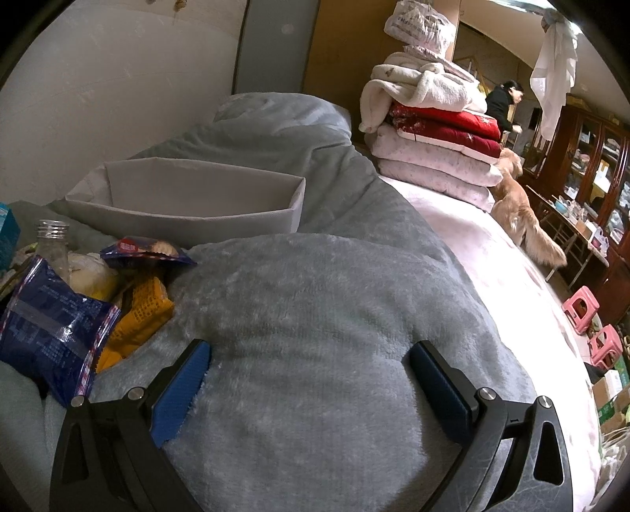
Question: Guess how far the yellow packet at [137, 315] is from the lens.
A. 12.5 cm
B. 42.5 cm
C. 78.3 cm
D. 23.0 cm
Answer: A

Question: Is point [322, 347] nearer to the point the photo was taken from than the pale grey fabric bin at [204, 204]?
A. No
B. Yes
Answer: B

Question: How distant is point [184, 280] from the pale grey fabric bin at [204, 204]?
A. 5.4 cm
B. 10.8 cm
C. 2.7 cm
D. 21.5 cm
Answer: D

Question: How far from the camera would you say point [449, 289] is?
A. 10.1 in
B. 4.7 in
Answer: B

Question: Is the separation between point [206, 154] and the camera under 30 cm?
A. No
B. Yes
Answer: A

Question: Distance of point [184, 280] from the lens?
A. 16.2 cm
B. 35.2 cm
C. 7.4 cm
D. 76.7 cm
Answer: A

